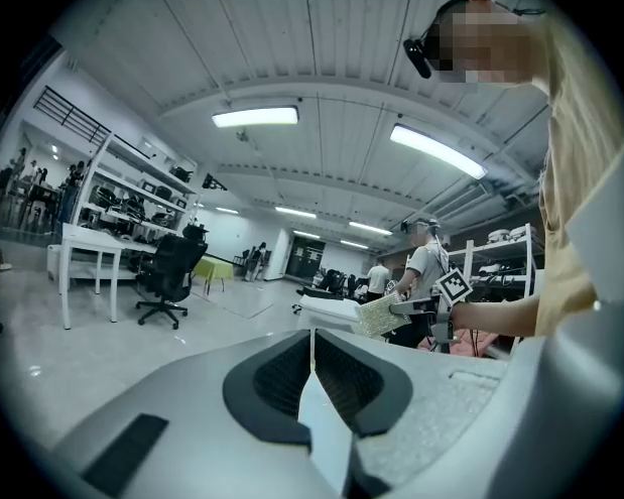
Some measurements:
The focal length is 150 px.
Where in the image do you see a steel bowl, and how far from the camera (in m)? not in this picture
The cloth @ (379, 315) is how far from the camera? about 0.34 m
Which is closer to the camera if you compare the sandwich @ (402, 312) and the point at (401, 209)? no sandwich in view
